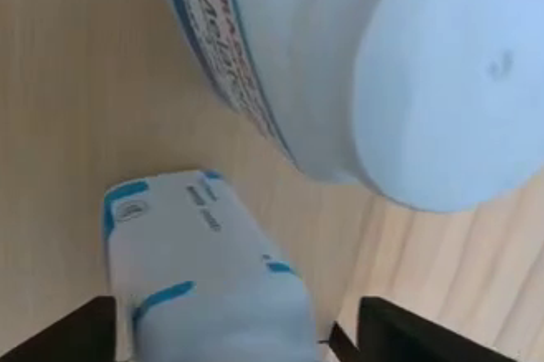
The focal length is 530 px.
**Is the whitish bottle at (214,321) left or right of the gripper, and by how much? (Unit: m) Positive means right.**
-0.007

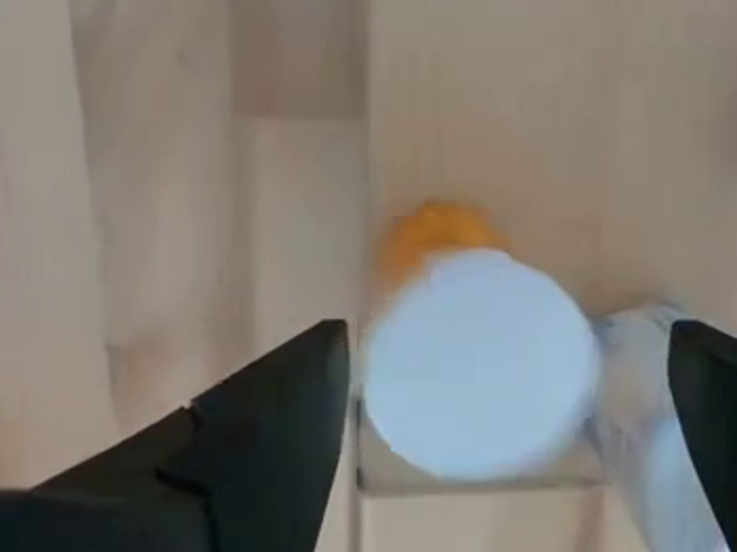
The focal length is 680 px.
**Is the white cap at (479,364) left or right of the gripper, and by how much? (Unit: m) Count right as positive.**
-0.006

